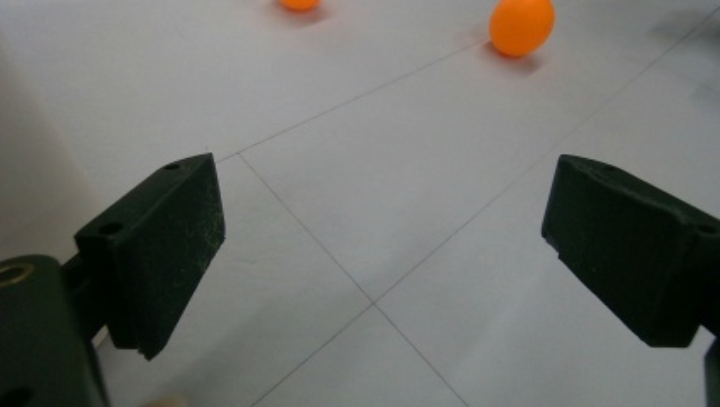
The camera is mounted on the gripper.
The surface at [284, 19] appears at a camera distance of 0.246 m.
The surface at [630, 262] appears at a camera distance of 0.071 m.
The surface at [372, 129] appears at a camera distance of 0.191 m.
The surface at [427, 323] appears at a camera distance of 0.133 m.
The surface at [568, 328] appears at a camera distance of 0.139 m.
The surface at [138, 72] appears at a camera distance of 0.195 m.
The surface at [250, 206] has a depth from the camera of 0.153 m.
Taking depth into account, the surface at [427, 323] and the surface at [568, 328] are 0.056 m apart.
